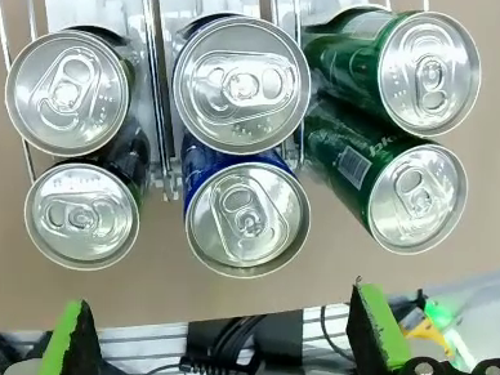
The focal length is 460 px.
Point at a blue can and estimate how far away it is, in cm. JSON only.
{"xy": [245, 201], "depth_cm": 18.4}
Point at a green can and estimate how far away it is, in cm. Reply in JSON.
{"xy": [409, 67], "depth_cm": 16.8}
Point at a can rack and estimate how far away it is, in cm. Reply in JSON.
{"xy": [151, 31], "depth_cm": 28.5}
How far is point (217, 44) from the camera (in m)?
0.164
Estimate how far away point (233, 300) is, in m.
0.368
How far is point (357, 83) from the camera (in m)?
0.191
